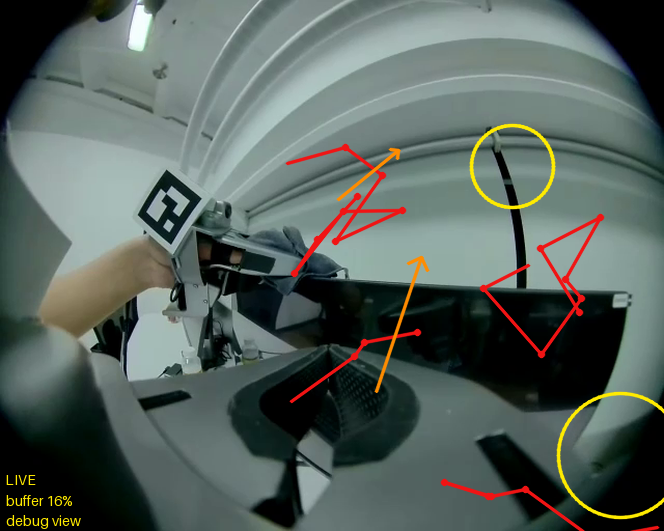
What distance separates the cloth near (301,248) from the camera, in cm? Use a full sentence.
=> The cloth near (301,248) lies at roughly 19.4 centimeters from the camera.
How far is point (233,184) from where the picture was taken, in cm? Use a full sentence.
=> From where the picture was taken, point (233,184) is about 118.7 centimeters away.
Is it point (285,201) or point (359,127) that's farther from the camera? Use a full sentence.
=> From the camera's viewpoint, the farther of point (285,201) and point (359,127) is point (285,201).
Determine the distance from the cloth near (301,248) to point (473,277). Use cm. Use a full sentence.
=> The Euclidean distance from the cloth near (301,248) to point (473,277) measures 50.2 centimeters.
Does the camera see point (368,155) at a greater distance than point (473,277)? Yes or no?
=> yes
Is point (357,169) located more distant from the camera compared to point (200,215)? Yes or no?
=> yes
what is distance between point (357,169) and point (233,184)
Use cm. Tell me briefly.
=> Straight-line distance, point (357,169) to point (233,184): 117.7 centimeters.
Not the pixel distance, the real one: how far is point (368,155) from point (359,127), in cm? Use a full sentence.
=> A straight line from point (368,155) to point (359,127) would be 15.7 centimeters long.
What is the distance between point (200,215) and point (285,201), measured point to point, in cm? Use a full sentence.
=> The 3D distance between point (200,215) and point (285,201) comes to 101.3 centimeters.
